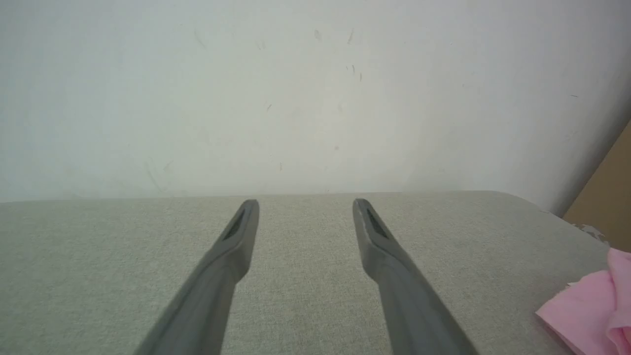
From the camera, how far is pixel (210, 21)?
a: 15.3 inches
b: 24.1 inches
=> a: 15.3 inches
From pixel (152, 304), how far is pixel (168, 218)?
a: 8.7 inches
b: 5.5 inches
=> b: 5.5 inches
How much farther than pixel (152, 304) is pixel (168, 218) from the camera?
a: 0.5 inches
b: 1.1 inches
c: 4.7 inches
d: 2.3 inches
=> c: 4.7 inches
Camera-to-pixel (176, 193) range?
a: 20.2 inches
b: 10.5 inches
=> a: 20.2 inches
